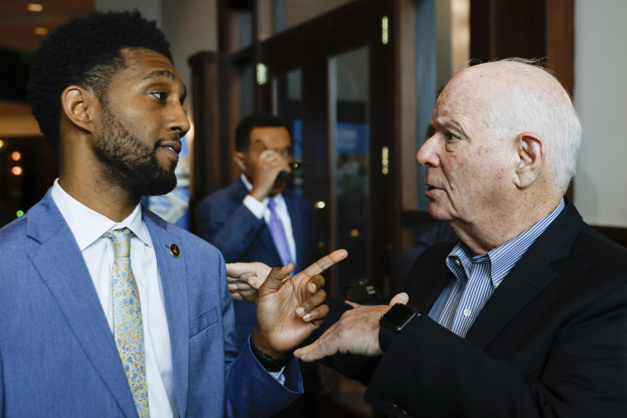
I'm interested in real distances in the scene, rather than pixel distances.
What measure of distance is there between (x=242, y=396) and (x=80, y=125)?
0.71 meters

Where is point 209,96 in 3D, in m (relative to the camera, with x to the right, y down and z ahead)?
(-0.95, -1.02, 4.71)

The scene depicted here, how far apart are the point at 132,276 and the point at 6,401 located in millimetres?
315

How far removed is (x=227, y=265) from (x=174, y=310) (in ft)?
1.02

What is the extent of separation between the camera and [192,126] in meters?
5.36

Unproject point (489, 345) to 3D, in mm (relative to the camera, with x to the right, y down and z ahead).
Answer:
(358, 278, 1048)

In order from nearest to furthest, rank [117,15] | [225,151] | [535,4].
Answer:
[117,15], [535,4], [225,151]

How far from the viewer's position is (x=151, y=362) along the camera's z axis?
108 centimetres

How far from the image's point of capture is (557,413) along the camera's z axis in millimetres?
879

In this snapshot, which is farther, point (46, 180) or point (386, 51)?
point (46, 180)

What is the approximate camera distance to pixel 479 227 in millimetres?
1213

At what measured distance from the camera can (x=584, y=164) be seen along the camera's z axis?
1.84 m

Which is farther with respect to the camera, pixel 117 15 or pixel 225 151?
pixel 225 151

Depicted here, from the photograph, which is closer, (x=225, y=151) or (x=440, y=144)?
(x=440, y=144)

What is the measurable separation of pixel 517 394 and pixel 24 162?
5050 mm

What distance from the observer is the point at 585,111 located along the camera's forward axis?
183 centimetres

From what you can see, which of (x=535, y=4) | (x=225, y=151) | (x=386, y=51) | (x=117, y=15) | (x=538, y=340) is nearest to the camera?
(x=538, y=340)

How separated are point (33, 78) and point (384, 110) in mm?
2001

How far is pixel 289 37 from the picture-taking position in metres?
3.78

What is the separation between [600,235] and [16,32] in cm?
751

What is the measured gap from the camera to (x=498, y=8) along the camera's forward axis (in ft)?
6.85

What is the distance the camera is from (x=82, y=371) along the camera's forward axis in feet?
3.14

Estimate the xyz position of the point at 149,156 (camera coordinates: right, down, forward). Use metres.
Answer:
(-0.36, -0.12, 1.15)
